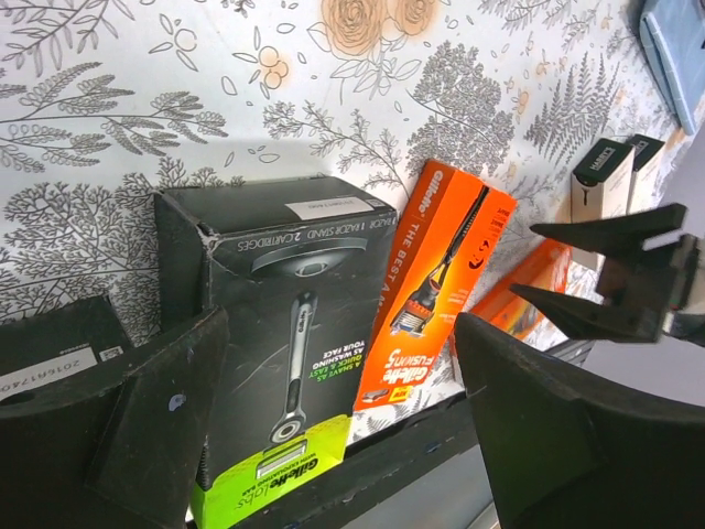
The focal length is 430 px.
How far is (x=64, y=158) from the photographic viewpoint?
0.518ft

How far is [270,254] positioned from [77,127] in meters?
0.083

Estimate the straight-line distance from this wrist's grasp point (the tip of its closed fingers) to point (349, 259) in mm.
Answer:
56

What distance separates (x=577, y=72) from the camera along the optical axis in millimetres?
359

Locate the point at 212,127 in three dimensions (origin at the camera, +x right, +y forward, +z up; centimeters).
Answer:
(-5.7, 18.7, 6.1)

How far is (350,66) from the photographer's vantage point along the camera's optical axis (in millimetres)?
217

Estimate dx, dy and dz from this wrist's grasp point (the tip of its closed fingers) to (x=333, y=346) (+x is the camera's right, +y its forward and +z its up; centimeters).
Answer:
(-0.4, 7.5, -2.2)

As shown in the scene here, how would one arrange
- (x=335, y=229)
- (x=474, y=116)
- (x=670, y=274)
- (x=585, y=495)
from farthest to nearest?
(x=670, y=274) > (x=474, y=116) > (x=335, y=229) > (x=585, y=495)

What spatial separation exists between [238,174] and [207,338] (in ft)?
0.332

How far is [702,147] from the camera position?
0.693 meters

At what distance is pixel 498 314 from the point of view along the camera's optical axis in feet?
1.474

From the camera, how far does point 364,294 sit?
0.722 feet

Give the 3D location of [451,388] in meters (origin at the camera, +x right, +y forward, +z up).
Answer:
(0.125, 0.501, -0.139)

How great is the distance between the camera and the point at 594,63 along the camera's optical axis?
1.212ft

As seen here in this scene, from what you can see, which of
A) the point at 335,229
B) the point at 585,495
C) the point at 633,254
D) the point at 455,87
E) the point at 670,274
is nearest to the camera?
the point at 585,495

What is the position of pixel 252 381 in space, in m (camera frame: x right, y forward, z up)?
(-0.042, 0.199, -0.052)

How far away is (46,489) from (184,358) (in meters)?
0.050

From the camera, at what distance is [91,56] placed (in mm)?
149

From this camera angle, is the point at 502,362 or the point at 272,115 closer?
the point at 502,362

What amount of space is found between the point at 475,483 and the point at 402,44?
0.794 meters

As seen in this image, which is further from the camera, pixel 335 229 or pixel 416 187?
pixel 416 187

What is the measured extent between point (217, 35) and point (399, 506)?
0.595 m

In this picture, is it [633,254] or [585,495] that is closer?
[585,495]

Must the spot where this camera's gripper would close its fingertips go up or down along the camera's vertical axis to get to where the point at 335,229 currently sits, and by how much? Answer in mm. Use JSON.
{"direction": "up", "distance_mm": 35}

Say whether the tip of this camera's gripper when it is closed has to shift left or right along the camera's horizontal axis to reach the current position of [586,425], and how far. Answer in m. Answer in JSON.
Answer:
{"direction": "right", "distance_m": 0.041}

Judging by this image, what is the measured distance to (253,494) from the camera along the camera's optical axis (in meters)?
0.244

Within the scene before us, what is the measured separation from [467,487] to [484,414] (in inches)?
30.26
